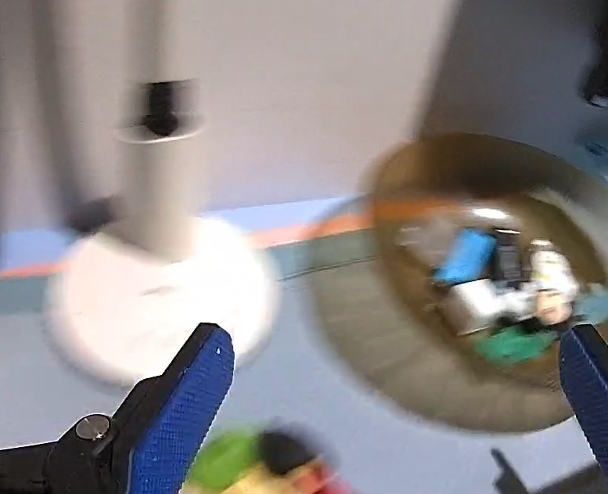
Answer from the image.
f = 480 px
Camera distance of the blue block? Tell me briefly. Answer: From the viewpoint of this photo, the blue block is 14.8 inches away.
